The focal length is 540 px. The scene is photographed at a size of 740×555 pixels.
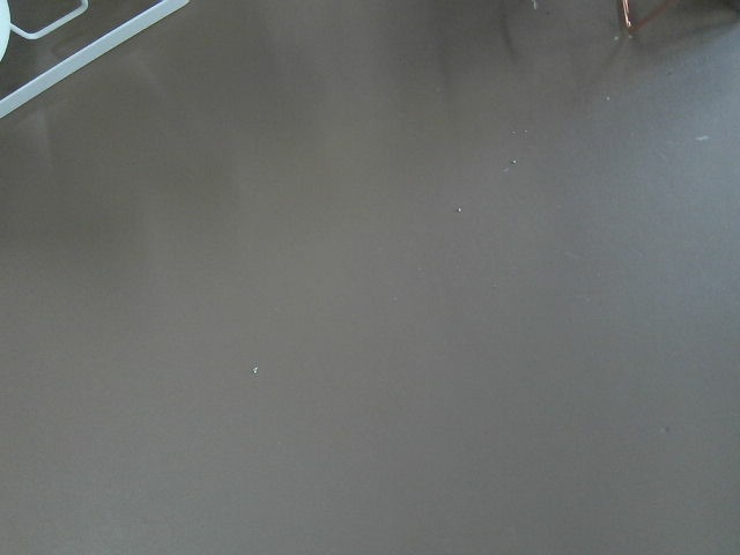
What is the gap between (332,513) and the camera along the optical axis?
14.23 inches

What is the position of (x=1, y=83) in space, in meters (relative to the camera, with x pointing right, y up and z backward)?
(-0.235, 0.126, -0.341)

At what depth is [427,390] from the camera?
362 millimetres

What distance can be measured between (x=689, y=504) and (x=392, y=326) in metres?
0.24

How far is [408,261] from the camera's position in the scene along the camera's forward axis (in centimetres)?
35.9

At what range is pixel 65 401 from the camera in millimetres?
351

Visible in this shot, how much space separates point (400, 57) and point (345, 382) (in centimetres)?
21.8

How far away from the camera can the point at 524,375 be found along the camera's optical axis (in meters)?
0.36

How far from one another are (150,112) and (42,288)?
5.27 inches

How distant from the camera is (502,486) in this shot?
0.37 m

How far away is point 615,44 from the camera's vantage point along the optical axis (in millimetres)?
361

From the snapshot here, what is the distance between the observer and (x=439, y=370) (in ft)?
1.19

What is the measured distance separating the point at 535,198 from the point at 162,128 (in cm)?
25.0

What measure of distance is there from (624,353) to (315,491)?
0.755 feet

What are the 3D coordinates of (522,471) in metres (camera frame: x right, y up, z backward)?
(0.103, -0.130, -0.367)

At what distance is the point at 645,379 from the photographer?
0.37 metres

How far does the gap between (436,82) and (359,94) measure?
52 mm

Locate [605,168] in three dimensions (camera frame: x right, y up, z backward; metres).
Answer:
(0.158, 0.076, -0.363)
